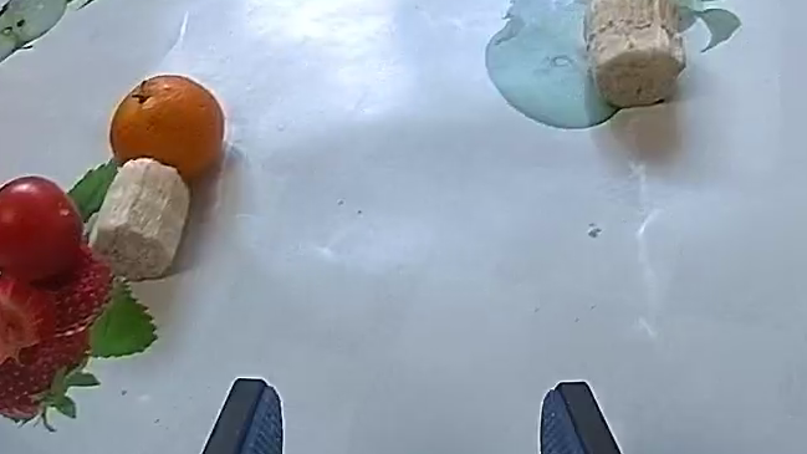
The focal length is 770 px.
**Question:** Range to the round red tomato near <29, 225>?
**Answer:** 20 centimeters

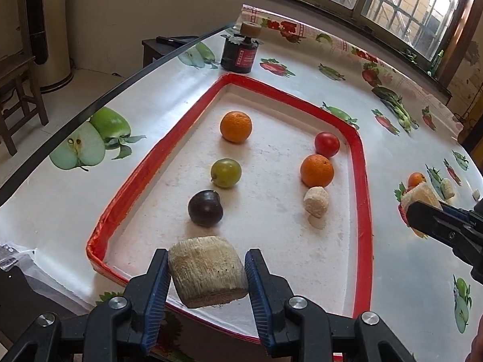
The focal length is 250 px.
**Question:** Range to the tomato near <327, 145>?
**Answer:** 27 centimeters

